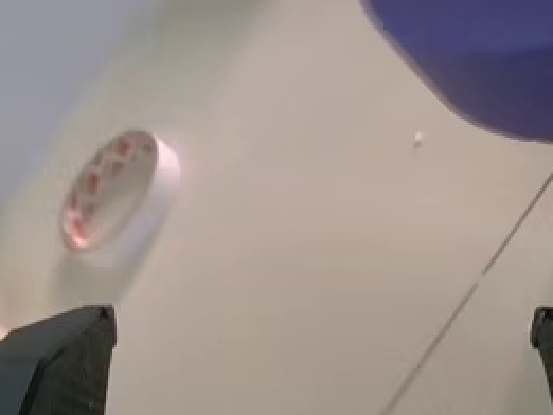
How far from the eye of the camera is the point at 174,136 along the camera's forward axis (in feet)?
1.595

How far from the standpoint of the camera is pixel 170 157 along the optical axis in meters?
0.469

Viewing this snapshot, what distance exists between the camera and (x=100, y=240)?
485mm

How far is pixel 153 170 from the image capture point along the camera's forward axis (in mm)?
461

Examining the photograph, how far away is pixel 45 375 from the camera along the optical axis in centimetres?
7.5

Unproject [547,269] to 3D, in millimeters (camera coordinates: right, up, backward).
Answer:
(89, -21, -277)

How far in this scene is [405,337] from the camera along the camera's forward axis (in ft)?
0.988

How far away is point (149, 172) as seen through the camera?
0.469 metres

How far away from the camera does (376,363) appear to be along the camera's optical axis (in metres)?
0.304

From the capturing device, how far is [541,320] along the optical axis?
0.346ft
